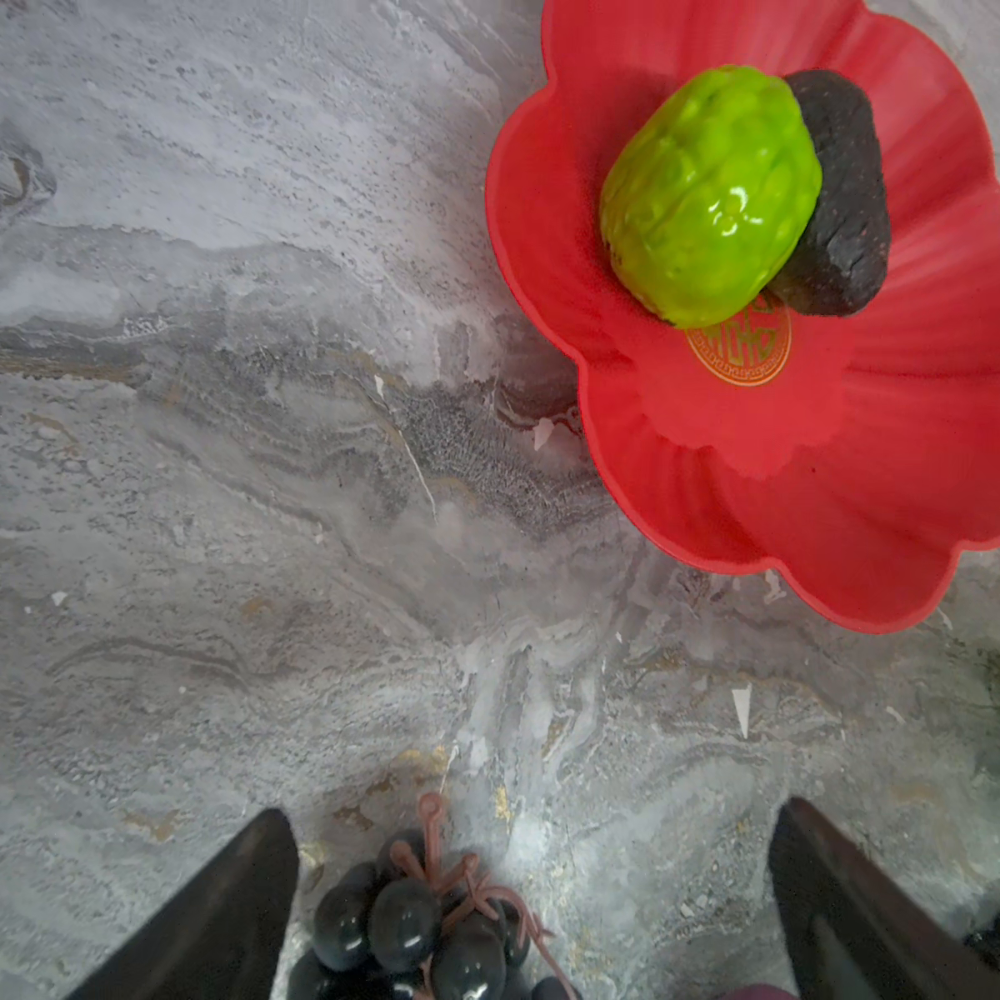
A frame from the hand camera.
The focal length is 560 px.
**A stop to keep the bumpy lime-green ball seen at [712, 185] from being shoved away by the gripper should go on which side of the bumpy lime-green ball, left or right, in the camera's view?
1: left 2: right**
2

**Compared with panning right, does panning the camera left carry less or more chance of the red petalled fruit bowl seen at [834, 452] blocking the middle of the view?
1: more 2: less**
2

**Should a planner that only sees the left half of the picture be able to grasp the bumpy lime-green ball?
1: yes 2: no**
2

